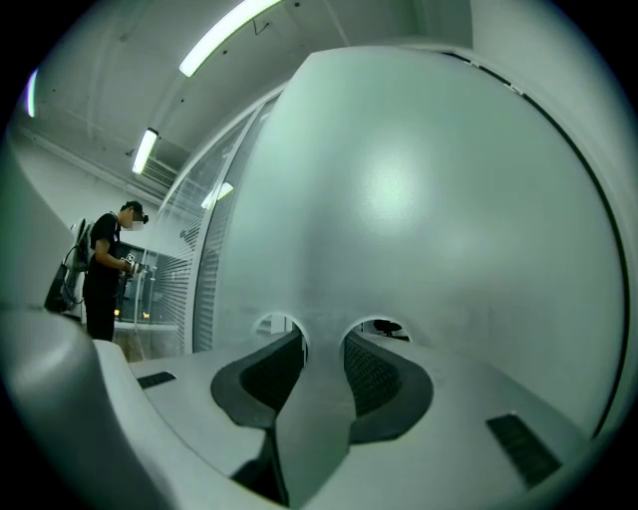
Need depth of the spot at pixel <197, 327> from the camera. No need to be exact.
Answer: The depth of the spot at pixel <197, 327> is 405 mm.
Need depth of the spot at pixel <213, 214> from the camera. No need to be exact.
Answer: The depth of the spot at pixel <213, 214> is 516 mm.
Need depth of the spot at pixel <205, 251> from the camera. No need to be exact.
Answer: The depth of the spot at pixel <205, 251> is 473 mm.
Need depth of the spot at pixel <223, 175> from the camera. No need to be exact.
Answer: The depth of the spot at pixel <223, 175> is 573 mm.
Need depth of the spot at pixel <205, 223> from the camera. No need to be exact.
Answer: The depth of the spot at pixel <205, 223> is 519 mm.
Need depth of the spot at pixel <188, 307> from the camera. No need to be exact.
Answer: The depth of the spot at pixel <188, 307> is 444 mm.
